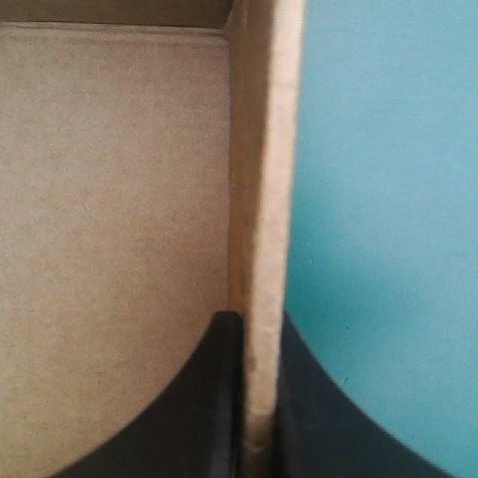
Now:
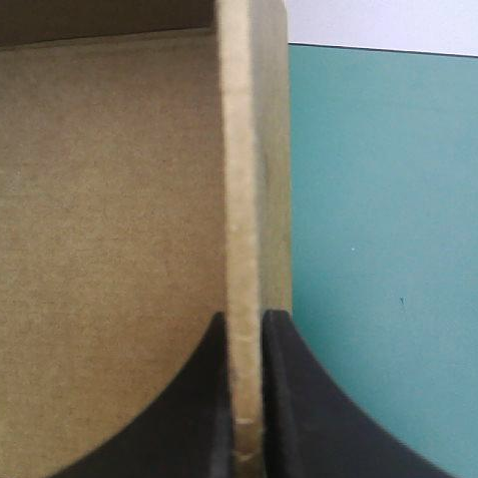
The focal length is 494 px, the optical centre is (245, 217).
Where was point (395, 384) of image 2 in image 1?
out of view
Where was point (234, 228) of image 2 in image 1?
moved
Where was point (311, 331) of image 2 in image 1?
[325, 127]
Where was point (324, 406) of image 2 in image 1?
on the gripper
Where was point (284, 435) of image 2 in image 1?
on the gripper
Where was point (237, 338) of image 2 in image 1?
moved
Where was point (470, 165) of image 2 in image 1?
out of view
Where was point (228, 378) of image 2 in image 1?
on the gripper
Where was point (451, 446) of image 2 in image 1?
out of view
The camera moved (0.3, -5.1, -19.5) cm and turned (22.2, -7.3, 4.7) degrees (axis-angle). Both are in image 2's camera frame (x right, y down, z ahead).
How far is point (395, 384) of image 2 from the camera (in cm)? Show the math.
Match in image 1: out of view, so can't triangulate
Depth by eye ≈ 34.3 cm
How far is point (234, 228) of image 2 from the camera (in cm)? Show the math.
Match in image 1: it moved, so can't triangulate
Depth by eye ≈ 8.2 cm
